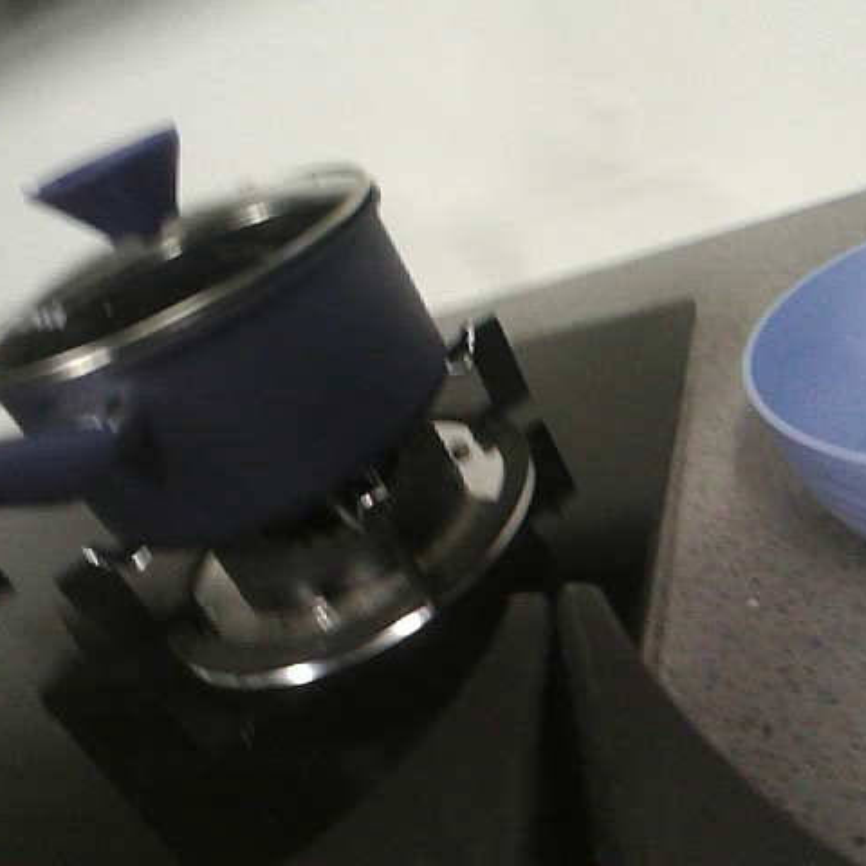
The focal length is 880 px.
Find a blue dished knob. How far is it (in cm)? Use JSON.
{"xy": [121, 193], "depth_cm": 32.2}
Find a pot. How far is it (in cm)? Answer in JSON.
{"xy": [215, 374], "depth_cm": 29.3}
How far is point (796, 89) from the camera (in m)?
0.55
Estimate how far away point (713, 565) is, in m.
0.32
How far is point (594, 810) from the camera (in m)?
0.07
